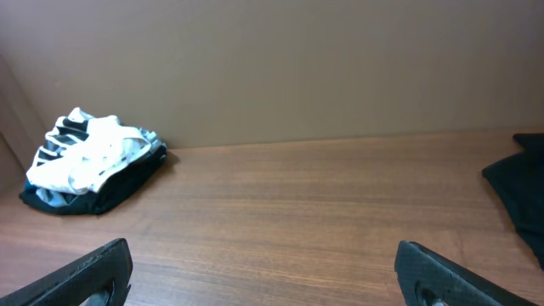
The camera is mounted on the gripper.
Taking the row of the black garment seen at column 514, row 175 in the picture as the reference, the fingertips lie below it.
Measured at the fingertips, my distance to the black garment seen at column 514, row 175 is 442 mm.
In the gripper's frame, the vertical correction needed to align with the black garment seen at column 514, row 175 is 115 mm down.
